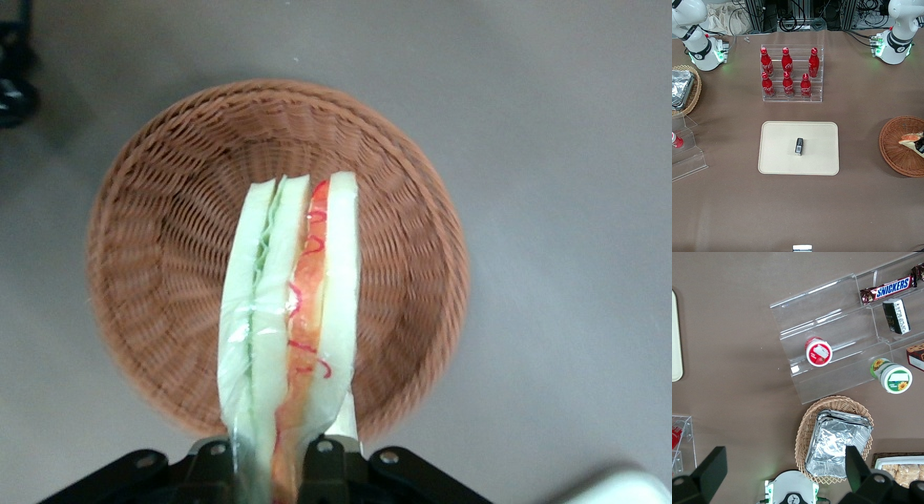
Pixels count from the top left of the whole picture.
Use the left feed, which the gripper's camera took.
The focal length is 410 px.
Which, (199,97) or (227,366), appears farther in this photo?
(199,97)

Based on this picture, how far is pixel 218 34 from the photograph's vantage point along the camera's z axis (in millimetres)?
333

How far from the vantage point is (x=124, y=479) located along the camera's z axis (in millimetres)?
97

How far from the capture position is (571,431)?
36.4 centimetres

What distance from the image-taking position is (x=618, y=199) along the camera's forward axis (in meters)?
0.328

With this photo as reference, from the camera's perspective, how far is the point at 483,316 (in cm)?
35.4

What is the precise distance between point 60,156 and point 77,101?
2.01 inches

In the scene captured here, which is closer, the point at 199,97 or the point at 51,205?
the point at 199,97

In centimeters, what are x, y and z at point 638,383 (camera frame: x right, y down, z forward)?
(26.0, 10.9, 35.1)

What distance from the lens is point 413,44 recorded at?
32.1cm

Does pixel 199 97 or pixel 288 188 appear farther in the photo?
pixel 199 97

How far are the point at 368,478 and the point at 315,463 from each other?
0.015 m

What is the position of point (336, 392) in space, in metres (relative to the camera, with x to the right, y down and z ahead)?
(-0.001, 0.041, 0.125)

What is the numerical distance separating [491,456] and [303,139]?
33.0 centimetres

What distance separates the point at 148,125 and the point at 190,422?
0.780ft

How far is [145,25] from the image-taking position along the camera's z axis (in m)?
0.337

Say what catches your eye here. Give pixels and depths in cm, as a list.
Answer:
- sandwich (288, 326): 12.7 cm
- basket (148, 241): 34.5 cm

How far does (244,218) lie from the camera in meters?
0.149
